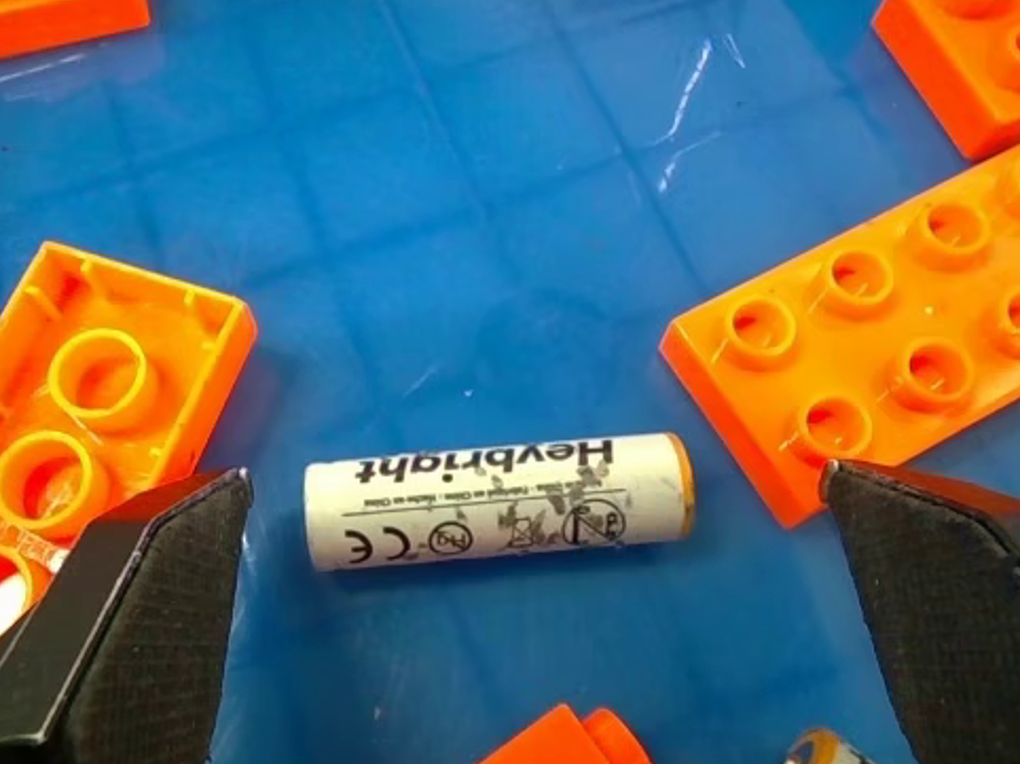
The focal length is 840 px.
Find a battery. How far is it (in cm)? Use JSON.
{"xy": [498, 500], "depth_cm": 10.5}
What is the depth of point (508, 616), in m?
0.110
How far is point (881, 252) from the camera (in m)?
0.116
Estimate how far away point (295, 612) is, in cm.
11.1
